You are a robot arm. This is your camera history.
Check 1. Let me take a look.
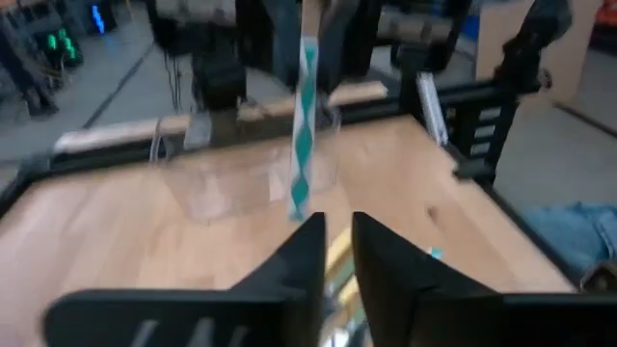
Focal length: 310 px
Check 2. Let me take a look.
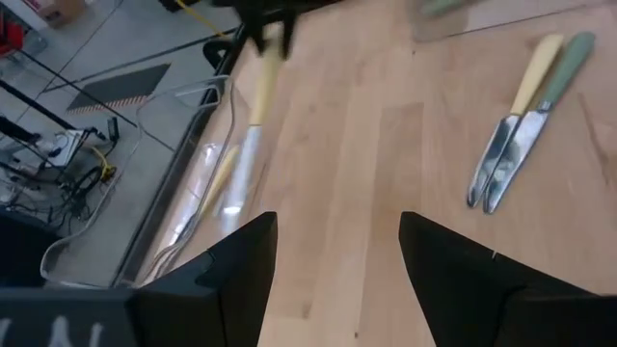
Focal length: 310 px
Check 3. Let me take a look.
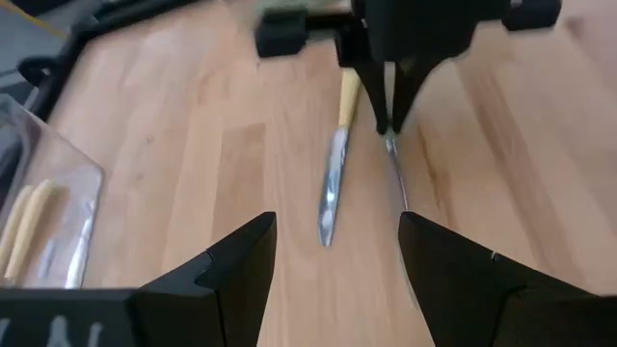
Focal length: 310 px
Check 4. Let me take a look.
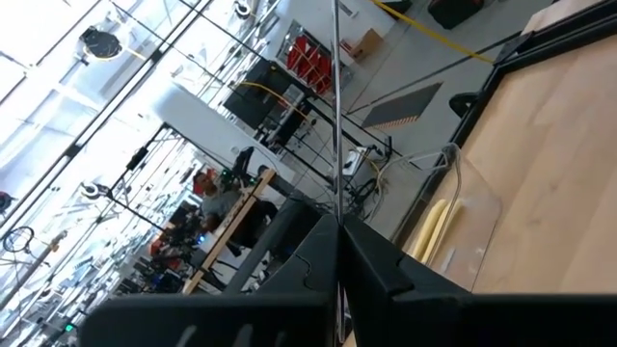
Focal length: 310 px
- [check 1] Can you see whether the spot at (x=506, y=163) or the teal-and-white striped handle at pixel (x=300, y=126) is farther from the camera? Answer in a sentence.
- The spot at (x=506, y=163) is farther.
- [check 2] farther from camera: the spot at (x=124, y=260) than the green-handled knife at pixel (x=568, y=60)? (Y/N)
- Y
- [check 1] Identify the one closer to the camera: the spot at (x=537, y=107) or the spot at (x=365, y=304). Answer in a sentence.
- The closer one is the spot at (x=365, y=304).
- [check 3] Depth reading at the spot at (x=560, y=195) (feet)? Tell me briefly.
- About 0.7 feet from the camera.
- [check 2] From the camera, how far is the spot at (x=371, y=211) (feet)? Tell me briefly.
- Maybe 1.0 feet.
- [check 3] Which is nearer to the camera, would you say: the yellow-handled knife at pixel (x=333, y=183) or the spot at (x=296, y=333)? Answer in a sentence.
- The spot at (x=296, y=333) is closest.
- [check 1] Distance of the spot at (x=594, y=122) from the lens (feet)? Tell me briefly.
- Estimated at 7.5 feet.
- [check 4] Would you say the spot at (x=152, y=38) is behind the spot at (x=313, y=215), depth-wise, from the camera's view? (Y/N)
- Y
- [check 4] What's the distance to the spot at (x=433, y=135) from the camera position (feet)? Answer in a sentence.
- It's roughly 8.3 feet from the lens.
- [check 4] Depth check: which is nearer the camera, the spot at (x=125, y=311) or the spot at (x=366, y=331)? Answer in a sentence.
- The spot at (x=125, y=311) sits closer.
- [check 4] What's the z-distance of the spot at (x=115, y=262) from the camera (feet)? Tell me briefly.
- Depth: 12.2 feet.
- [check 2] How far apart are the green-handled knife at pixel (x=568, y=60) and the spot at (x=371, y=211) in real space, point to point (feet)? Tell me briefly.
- 0.8 feet
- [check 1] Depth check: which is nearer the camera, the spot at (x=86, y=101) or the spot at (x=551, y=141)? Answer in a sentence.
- The spot at (x=551, y=141) is closer.
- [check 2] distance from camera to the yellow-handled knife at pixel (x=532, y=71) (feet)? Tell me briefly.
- Somewhere near 1.1 feet.
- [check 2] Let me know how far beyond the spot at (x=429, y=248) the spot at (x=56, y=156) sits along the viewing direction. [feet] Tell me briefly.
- 8.1 feet farther.
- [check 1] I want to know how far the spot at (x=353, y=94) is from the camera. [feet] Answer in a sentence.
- The depth is 2.4 feet.
